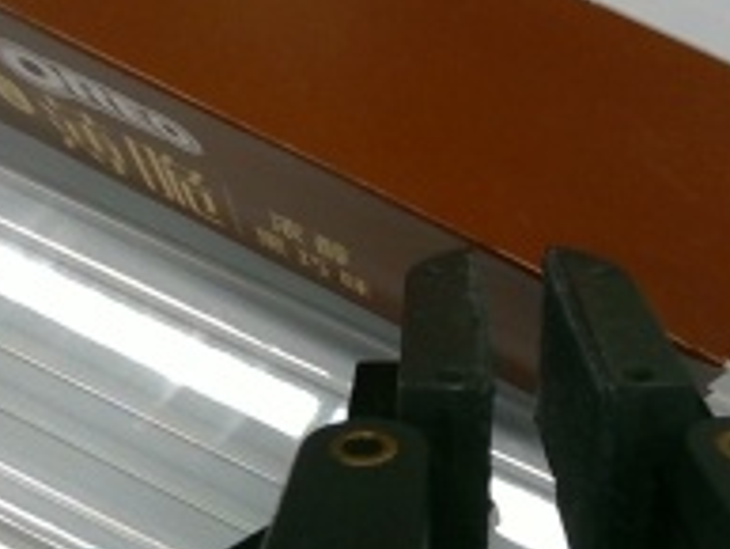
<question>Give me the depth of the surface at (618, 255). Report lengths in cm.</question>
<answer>about 9.6 cm</answer>
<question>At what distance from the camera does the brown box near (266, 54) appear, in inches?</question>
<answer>about 4.4 in</answer>
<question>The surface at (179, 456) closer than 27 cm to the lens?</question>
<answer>yes</answer>
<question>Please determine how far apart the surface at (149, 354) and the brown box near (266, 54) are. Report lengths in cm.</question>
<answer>about 7.8 cm</answer>
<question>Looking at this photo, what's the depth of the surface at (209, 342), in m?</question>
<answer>about 0.168 m</answer>
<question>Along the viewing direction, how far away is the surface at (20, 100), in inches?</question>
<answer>about 6.5 in</answer>
